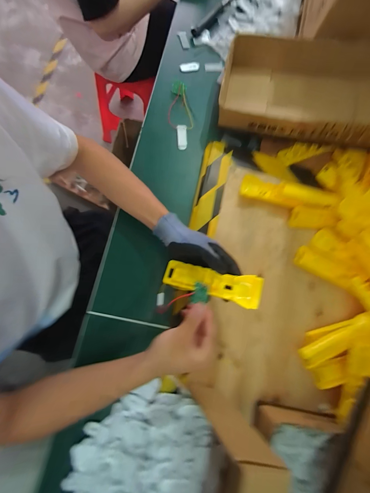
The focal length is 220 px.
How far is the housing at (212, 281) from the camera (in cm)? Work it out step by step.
Endpoints: (163, 276), (261, 295)
Actual size ≈ 16.9 cm
Apparent size = √((261 − 163)² + (295 − 276)²) = 100 px
Depth = focal length × actual size / apparent size = 220 × 16.9 / 100 = 37.2 cm
